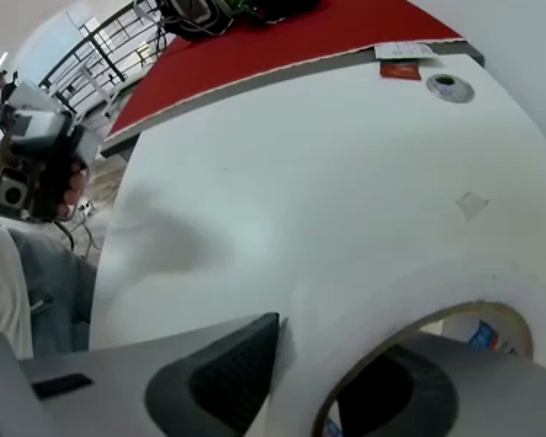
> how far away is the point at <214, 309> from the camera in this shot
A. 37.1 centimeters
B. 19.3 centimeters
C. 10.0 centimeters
B
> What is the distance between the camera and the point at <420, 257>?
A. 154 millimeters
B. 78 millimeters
A
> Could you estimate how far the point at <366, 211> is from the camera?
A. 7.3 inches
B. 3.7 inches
A
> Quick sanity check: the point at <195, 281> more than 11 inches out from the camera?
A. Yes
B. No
B
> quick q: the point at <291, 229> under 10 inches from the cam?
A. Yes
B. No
A
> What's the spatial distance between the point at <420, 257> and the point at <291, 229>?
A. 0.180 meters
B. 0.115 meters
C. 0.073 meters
B
